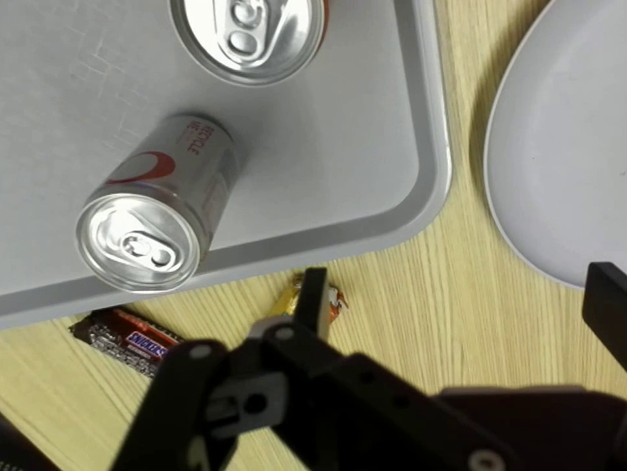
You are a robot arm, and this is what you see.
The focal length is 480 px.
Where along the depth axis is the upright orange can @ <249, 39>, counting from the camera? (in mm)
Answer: I'd say 177mm.
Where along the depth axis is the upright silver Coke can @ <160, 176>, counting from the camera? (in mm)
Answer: I'd say 217mm.
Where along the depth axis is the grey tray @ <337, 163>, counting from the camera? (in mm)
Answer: I'd say 314mm.
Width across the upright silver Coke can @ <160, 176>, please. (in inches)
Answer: I'd say 2.2in.
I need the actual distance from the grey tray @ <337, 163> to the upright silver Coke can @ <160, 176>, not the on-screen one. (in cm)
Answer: Close to 12.4cm.
